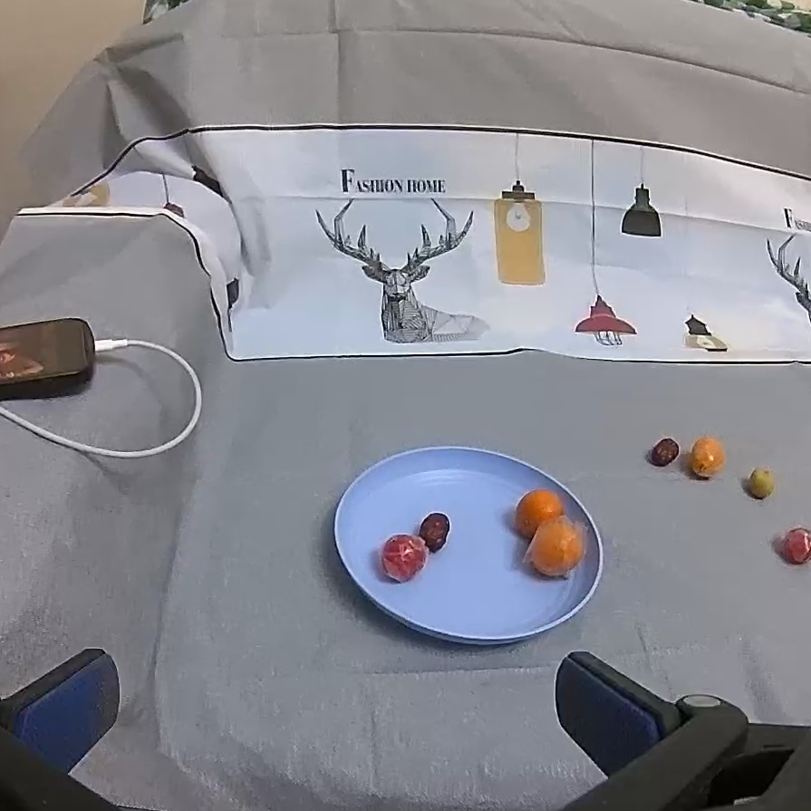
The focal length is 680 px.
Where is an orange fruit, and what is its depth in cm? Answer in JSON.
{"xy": [555, 549], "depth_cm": 46.8}
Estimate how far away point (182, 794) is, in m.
0.37
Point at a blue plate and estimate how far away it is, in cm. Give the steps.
Pixel: (479, 594)
Edge pixels: (334, 526), (601, 564)
Apparent size = sqrt((601 - 334)**2 + (564 - 526)**2) = 270 px
True size ~ 20.0 cm
Distance = focal length * true size / apparent size = 680 * 20.0 / 270 = 50.4 cm
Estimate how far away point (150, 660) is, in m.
0.40
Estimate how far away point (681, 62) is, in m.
0.66
